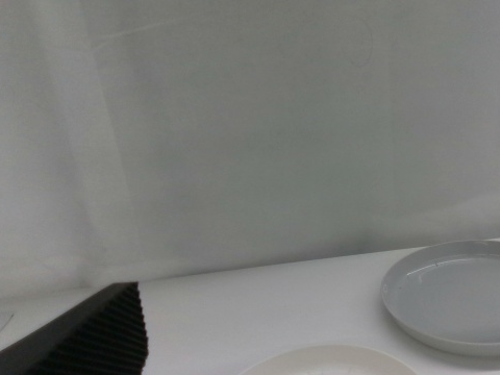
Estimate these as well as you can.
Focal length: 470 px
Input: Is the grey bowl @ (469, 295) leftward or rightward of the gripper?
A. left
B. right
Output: B. right
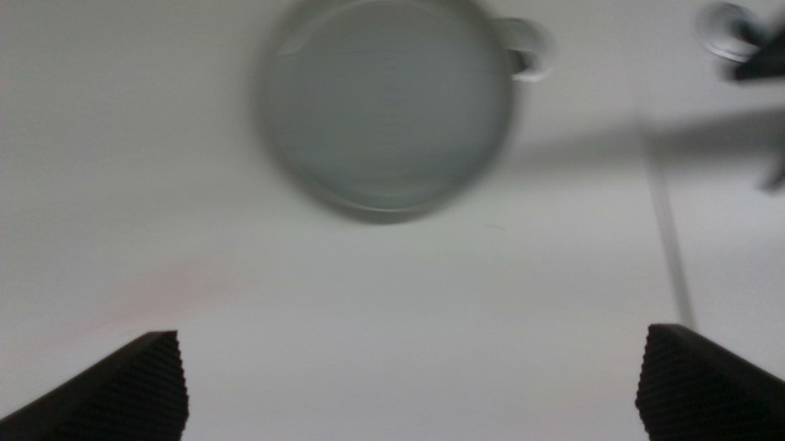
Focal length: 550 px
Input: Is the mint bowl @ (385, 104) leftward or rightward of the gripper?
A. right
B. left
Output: B. left
